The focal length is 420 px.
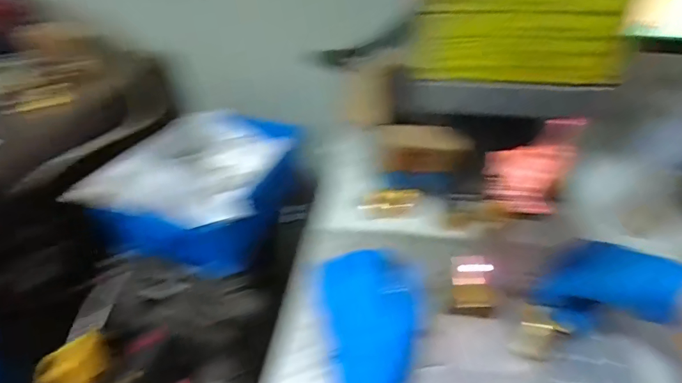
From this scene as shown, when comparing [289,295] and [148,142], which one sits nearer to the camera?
[289,295]

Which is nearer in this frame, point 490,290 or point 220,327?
point 490,290

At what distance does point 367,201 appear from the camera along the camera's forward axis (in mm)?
562

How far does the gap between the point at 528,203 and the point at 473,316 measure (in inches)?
7.46

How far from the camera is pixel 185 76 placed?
40.49 inches

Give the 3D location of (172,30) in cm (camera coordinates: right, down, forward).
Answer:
(-40.2, -38.6, 101.7)

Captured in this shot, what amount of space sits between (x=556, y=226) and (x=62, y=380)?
0.698m

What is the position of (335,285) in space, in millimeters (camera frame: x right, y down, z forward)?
(-5, 96, 427)

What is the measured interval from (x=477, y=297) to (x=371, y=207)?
0.626 ft

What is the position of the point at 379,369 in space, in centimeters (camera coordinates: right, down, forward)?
(3.6, 16.1, 37.5)

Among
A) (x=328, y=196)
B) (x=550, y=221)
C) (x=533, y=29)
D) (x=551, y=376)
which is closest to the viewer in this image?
(x=533, y=29)

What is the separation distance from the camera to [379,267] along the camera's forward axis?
41.6 cm

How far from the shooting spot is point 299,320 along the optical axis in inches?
16.82

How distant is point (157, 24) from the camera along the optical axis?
1017 millimetres

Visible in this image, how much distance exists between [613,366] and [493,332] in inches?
4.30

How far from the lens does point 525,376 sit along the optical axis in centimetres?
39.1

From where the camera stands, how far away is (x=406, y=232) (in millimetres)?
549

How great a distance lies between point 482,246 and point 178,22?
0.874 meters

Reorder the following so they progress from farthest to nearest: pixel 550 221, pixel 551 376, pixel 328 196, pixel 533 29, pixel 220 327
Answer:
pixel 220 327
pixel 328 196
pixel 550 221
pixel 551 376
pixel 533 29

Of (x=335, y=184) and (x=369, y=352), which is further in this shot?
(x=335, y=184)

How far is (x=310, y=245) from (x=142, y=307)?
383 mm

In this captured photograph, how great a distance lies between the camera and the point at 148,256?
2.509ft

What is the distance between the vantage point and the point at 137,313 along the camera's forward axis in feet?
2.424
